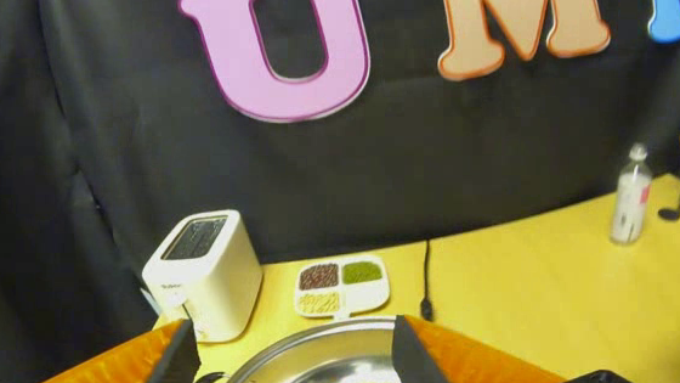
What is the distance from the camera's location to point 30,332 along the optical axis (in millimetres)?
502

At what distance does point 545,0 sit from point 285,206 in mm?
594

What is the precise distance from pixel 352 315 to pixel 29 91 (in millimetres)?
712

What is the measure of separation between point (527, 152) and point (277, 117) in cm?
43.9

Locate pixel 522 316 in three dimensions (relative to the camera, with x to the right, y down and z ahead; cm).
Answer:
(26.2, 20.5, 48.2)

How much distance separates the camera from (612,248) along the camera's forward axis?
1.771ft

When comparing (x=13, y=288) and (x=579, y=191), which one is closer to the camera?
(x=13, y=288)

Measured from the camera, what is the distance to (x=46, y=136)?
0.562m

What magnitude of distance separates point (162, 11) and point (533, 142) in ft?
2.209

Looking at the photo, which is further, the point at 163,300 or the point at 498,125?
the point at 498,125

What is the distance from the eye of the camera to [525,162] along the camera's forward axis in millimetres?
639

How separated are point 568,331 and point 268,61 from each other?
622 millimetres

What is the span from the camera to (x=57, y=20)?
0.498m

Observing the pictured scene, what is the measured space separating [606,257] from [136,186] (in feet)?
2.818

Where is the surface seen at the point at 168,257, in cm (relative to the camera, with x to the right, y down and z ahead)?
(-24.8, 11.5, 52.3)

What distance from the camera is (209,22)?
20.19 inches

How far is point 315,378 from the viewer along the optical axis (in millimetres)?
393

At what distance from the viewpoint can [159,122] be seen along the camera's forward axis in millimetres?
603

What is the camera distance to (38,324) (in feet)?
1.709

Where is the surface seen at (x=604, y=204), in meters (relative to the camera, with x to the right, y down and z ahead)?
(0.541, 0.047, 0.658)
